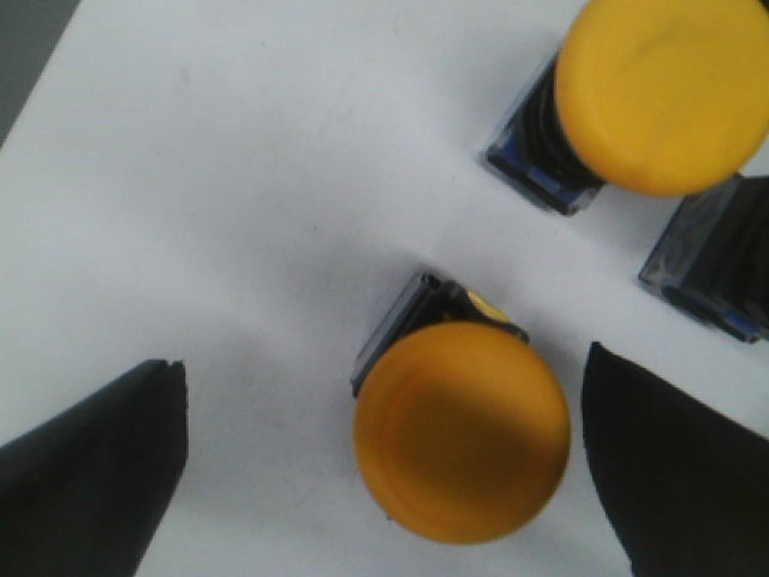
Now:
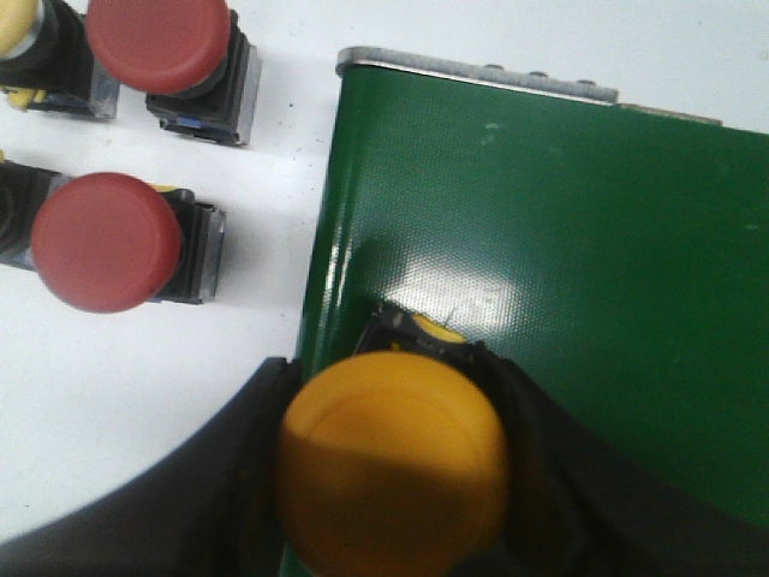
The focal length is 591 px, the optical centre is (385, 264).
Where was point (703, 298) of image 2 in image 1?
out of view
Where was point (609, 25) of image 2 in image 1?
out of view
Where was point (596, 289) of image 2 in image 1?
out of view
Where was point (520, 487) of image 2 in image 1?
on the gripper
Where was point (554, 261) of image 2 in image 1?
out of view
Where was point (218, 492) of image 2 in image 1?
on the gripper
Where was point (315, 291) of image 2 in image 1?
out of view
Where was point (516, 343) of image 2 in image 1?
out of view
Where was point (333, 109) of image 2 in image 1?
out of view
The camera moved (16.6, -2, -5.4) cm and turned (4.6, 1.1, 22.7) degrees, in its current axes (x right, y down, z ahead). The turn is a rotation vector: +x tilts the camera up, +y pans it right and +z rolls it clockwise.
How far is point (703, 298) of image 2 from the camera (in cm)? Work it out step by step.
Match in image 1: out of view, so can't triangulate
Estimated depth ≈ 17.3 cm
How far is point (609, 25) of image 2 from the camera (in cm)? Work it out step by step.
Match in image 1: out of view, so can't triangulate
Estimated depth ≈ 24.4 cm
